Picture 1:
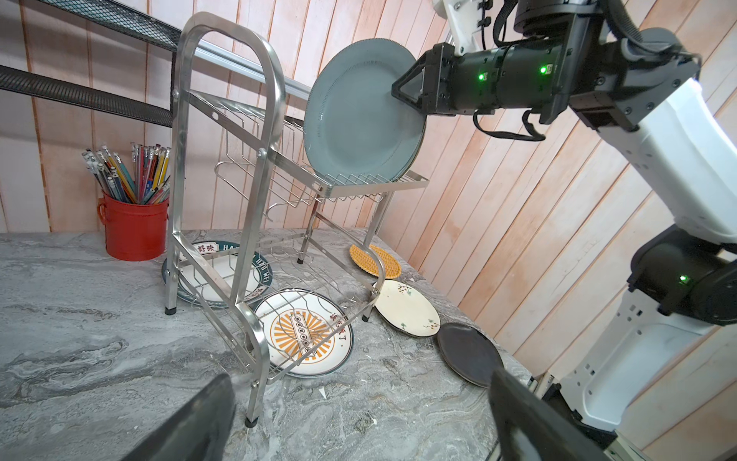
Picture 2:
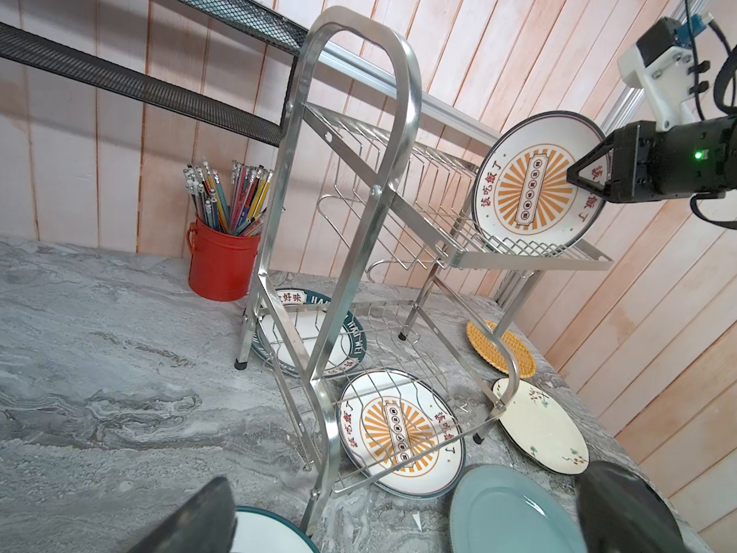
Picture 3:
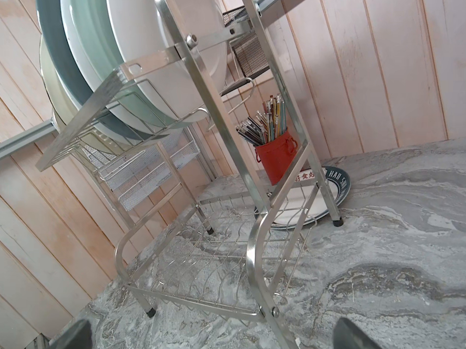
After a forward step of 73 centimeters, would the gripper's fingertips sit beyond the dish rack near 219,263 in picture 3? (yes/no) Yes.
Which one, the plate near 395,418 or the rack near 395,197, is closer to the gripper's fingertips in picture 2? The rack.
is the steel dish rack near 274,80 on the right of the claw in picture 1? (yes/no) No.
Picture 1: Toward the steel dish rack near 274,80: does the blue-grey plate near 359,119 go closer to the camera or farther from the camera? Closer.
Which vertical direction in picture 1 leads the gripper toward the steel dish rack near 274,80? Up.
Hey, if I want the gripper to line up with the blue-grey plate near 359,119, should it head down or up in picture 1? Up.
